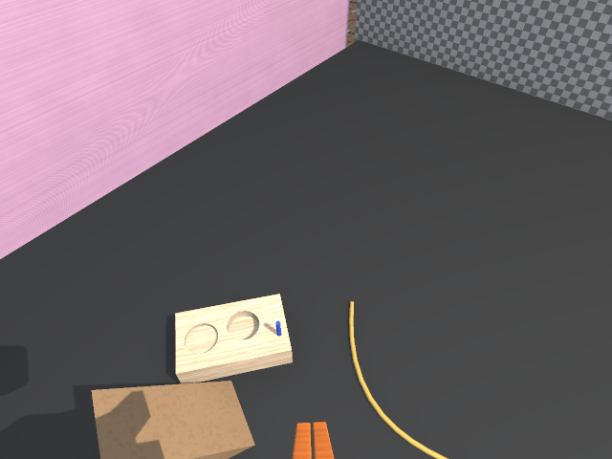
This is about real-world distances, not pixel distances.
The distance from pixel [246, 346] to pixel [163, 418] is 10cm.
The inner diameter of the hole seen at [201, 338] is 3cm.
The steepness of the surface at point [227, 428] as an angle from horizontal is 42°.
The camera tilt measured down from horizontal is 48°.
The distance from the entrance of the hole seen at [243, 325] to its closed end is 1cm.
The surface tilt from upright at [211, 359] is 90°.
